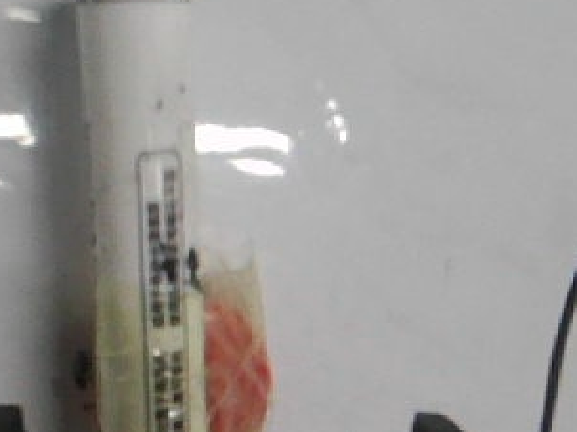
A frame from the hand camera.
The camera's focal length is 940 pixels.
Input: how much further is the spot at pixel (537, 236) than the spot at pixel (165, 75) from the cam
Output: ~5.1 cm
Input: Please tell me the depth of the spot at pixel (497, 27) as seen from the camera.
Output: ~15.5 cm
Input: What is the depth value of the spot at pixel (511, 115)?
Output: ~16.0 cm
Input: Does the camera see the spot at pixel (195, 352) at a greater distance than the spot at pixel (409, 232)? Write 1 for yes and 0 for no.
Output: 0
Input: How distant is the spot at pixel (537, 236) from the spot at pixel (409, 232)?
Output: ~2.5 cm
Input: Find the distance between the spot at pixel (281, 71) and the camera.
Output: ~14.3 cm
